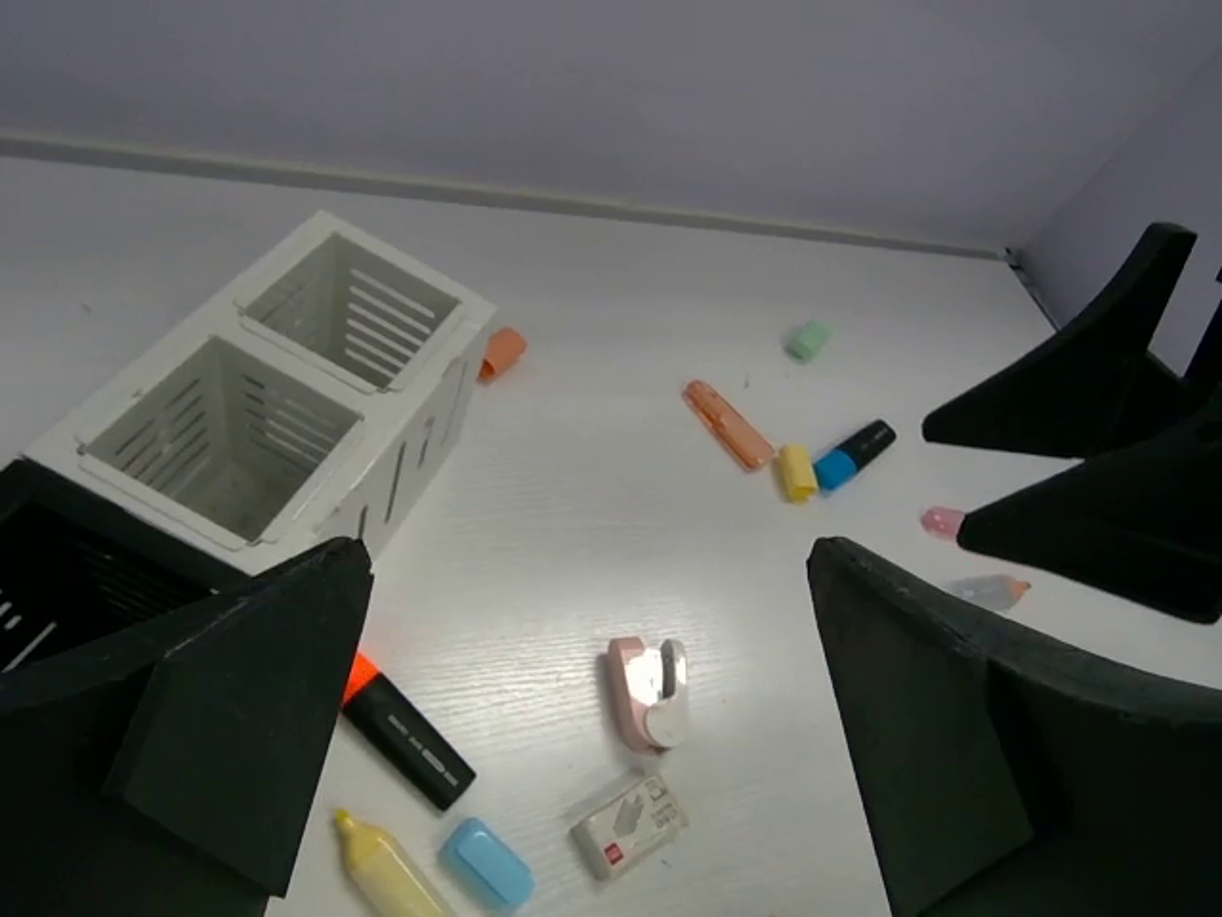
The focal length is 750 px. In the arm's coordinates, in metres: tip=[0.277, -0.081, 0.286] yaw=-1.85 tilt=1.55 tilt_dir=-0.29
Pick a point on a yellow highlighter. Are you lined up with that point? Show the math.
Yellow highlighter: pixel (379, 864)
Where the gripper would land if lowered vertically: (422, 837)
Error right in the picture ≈ -0.019 m
Error up in the picture ≈ -0.015 m
Picture right, in the arm's axes = (cos(yaw), sin(yaw)) = (cos(-1.85), sin(-1.85)) = (-0.276, -0.961)
Picture up, in the arm's axes = (-sin(yaw), cos(yaw)) = (0.961, -0.276)
Move = error right × picture right + error up × picture up = -0.019 × (-0.276, -0.961) + (-0.015) × (0.961, -0.276) = (-0.009, 0.022) m
New position = tip + move = (0.277, -0.081) + (-0.009, 0.022) = (0.268, -0.059) m
Length of the move = √((-0.009)² + 0.022²) = 0.024 m
Lined up (within 0.02 m)? 0.024 ≥ 0.02, so no
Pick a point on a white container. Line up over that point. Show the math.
White container: pixel (291, 419)
Where the gripper would land if lowered vertically: (422, 837)
Error right in the picture ≈ -0.096 m
Error up in the picture ≈ 0.154 m
Picture right, in the arm's axes = (cos(yaw), sin(yaw)) = (cos(-1.85), sin(-1.85)) = (-0.276, -0.961)
Picture up, in the arm's axes = (-sin(yaw), cos(yaw)) = (0.961, -0.276)
Move = error right × picture right + error up × picture up = -0.096 × (-0.276, -0.961) + 0.154 × (0.961, -0.276) = (0.174, 0.050) m
New position = tip + move = (0.277, -0.081) + (0.174, 0.050) = (0.451, -0.031) m
Length of the move = √(0.174² + 0.050²) = 0.181 m
Lined up to begin with (within 0.02 m)? 0.181 ≥ 0.02, so no
